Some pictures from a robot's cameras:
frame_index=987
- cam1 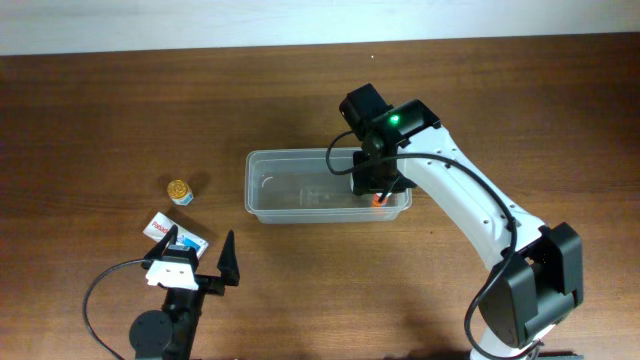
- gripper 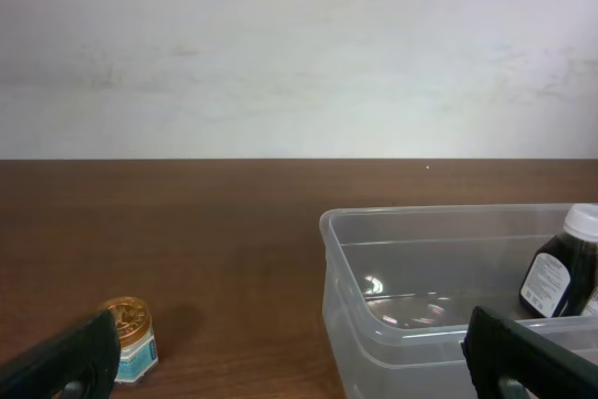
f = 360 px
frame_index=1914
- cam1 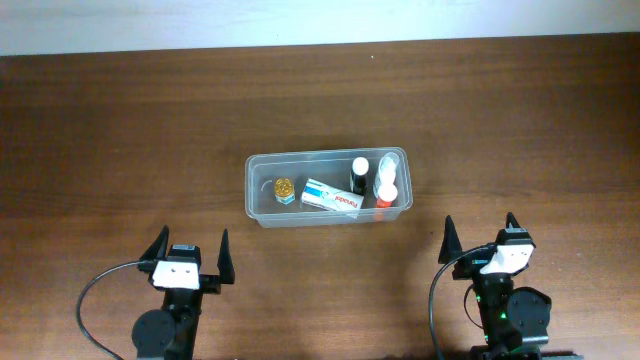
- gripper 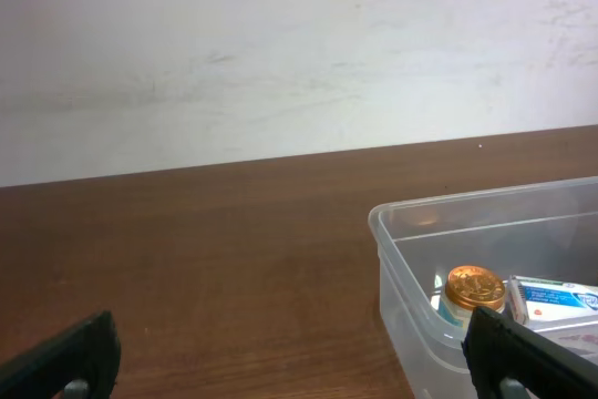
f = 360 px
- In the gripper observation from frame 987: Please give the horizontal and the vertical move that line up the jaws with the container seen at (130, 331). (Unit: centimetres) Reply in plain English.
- 11.1cm left and 11.3cm down should do it.
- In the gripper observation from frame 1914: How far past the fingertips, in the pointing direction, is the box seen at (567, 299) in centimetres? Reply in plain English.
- 13.5cm forward.
